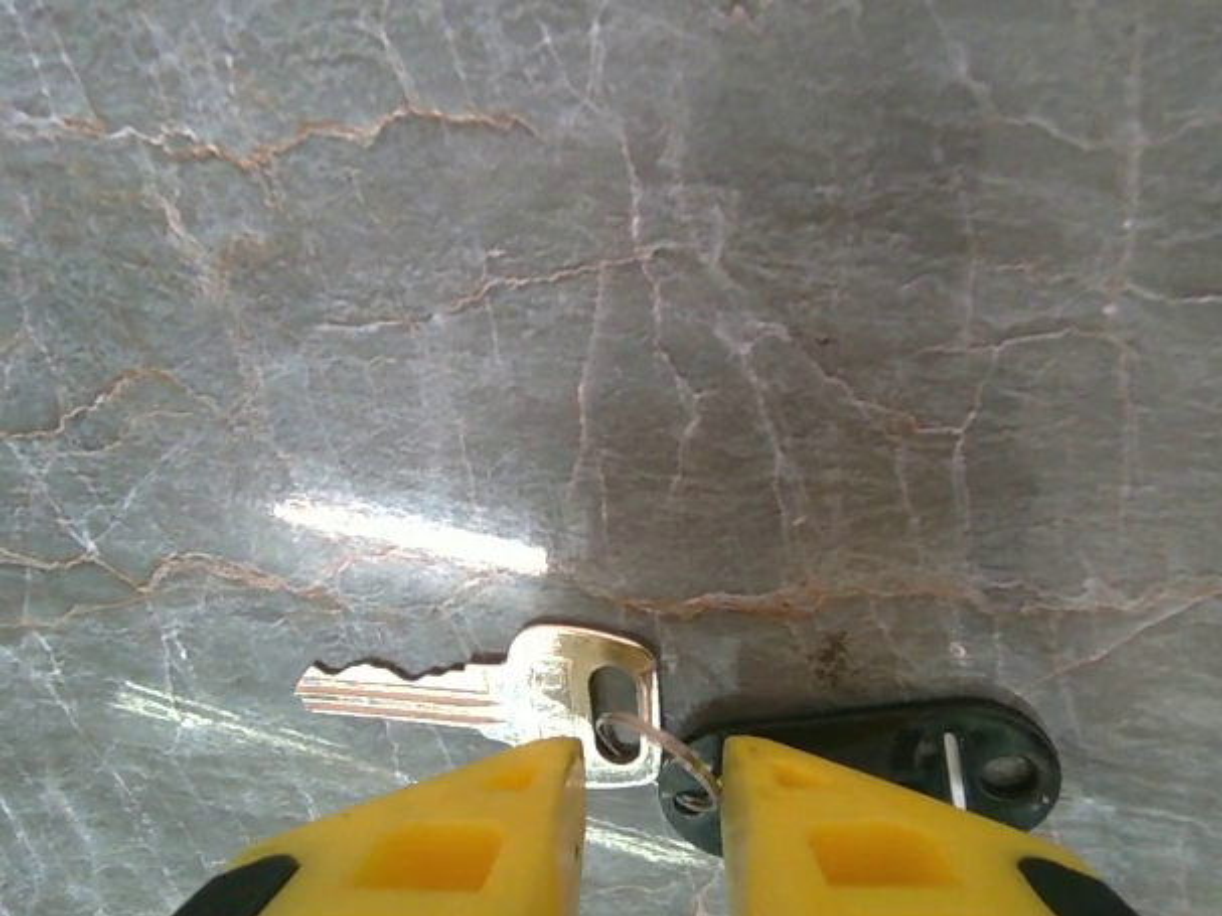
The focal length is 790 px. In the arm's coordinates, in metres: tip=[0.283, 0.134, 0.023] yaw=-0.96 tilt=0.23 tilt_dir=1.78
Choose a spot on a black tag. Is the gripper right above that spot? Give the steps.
Black tag: at (886, 749)
Where the gripper would land: (670, 724)
Error right in the picture ≈ 0.026 m
Error up in the picture ≈ 0.001 m
Picture right, in the arm's axes = (cos(yaw), sin(yaw)) = (cos(-0.96), sin(-0.96)) = (0.574, -0.819)
Picture up, in the arm's axes = (-sin(yaw), cos(yaw)) = (0.819, 0.574)
Move = error right × picture right + error up × picture up = 0.026 × (0.574, -0.819) + 0.001 × (0.819, 0.574) = (0.016, -0.021) m
Goal = tip + move = (0.283, 0.134) + (0.016, -0.021) = (0.299, 0.113) m
Distance to move = √(0.016² + (-0.021)²) = 0.026 m
Lined up (within 0.02 m)? 0.026 ≥ 0.02, so no
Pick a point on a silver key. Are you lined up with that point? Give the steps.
Silver key: at (504, 685)
Where the gripper would land: (670, 724)
Error right in the picture ≈ -0.023 m
Error up in the picture ≈ 0.002 m
Picture right, in the arm's axes = (cos(yaw), sin(yaw)) = (cos(-0.96), sin(-0.96)) = (0.574, -0.819)
Picture up, in the arm's axes = (-sin(yaw), cos(yaw)) = (0.819, 0.574)
Move = error right × picture right + error up × picture up = -0.023 × (0.574, -0.819) + 0.002 × (0.819, 0.574) = (-0.012, 0.020) m
Goal = tip + move = (0.283, 0.134) + (-0.012, 0.020) = (0.271, 0.154) m
Distance to move = √((-0.012)² + 0.020²) = 0.023 m
Lined up (within 0.02 m)? 0.023 ≥ 0.02, so no
